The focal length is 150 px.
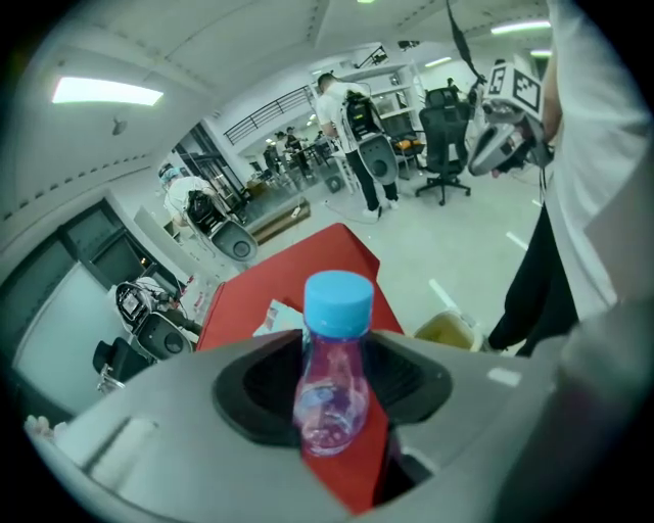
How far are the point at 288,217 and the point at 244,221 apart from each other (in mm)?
1741

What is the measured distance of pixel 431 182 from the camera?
1574 mm

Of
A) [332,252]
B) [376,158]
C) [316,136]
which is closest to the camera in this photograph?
[332,252]

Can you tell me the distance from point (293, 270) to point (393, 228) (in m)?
1.383

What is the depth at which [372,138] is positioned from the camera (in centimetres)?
112.2

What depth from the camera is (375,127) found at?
1105 millimetres

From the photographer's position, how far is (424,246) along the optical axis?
1.210m

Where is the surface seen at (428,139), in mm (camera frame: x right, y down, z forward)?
(903, -1047, 1047)

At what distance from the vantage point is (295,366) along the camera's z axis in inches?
3.91

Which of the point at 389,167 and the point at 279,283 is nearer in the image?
the point at 279,283

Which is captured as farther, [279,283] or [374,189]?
[374,189]

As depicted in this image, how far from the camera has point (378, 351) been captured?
90mm

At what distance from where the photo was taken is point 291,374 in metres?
0.096

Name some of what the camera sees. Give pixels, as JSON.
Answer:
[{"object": "clear bottle", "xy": [332, 386]}]

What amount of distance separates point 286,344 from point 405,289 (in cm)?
113.5

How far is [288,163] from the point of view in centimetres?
389.1

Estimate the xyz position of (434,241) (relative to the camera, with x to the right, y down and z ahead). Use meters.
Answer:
(0.930, -0.120, 1.192)

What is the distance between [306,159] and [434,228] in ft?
12.764
